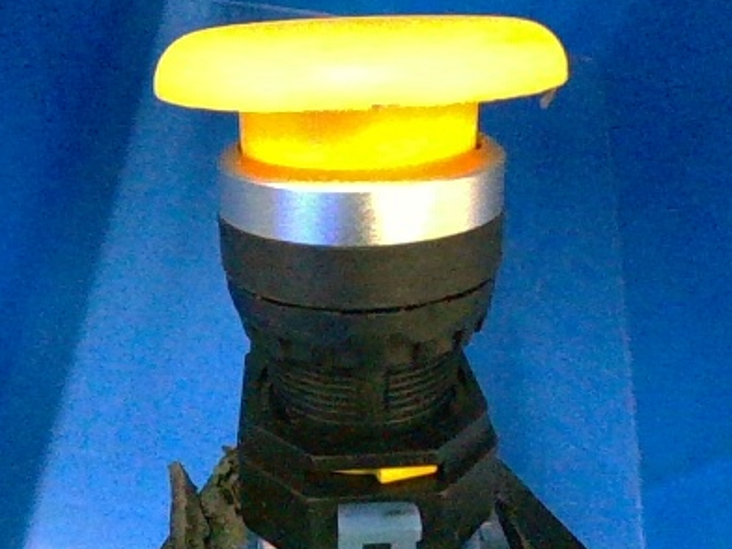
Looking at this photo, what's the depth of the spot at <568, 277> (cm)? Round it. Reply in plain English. Relative to the camera, the spot at <568, 277> sits at a depth of 41 cm.
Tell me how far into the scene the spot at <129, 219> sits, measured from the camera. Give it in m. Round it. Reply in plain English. Looking through the camera, the spot at <129, 219> is about 0.38 m away.
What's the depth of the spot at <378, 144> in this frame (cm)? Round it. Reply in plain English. From where the picture was taken, the spot at <378, 144> is about 7 cm away.
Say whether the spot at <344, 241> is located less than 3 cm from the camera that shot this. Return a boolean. false
